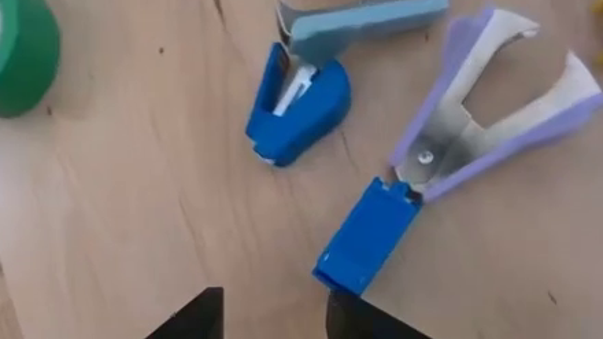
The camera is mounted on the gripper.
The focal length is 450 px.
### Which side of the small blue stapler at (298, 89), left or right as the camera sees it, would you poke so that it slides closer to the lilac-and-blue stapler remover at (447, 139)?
left

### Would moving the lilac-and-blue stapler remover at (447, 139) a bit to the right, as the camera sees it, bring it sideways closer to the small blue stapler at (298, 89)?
no

